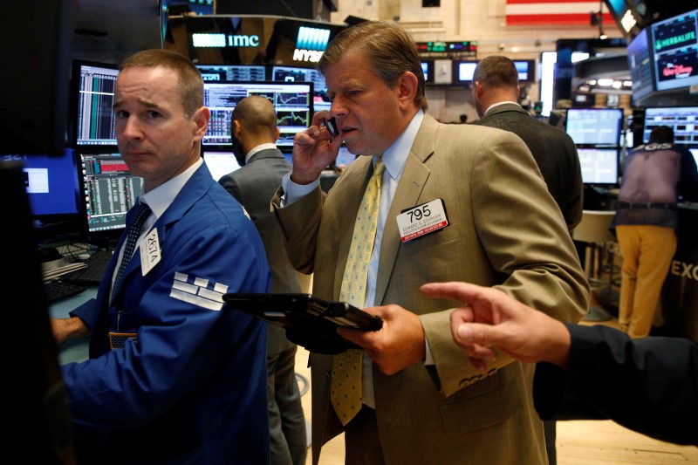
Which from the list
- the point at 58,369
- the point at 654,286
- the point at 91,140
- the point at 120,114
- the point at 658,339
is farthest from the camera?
the point at 654,286

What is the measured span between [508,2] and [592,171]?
842cm

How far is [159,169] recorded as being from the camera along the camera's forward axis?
149 cm

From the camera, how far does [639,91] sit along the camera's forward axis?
655cm

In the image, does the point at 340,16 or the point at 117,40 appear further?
the point at 340,16

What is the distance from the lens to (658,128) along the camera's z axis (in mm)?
4660

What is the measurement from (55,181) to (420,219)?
206 centimetres

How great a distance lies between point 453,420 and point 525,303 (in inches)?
13.8

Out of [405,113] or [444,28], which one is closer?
[405,113]

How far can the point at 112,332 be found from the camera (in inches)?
50.9

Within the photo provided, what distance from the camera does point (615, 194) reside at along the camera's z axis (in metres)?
5.81

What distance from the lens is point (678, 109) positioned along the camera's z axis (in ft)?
17.8

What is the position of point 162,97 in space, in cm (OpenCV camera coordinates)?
(-49, -36, 148)

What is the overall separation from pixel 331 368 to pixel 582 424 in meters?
2.60

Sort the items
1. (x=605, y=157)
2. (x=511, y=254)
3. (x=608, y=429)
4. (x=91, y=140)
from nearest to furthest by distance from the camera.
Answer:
(x=511, y=254) < (x=91, y=140) < (x=608, y=429) < (x=605, y=157)

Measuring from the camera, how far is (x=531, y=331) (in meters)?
0.92

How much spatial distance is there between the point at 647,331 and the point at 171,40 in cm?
499

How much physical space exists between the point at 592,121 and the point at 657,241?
206 centimetres

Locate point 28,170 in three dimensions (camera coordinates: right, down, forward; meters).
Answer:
(-1.50, -0.29, 2.61)

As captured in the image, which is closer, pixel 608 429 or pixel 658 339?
pixel 658 339

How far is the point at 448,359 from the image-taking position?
1178mm

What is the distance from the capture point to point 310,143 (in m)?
1.64

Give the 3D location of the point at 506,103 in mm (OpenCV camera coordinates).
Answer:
(893, -733, 3156)
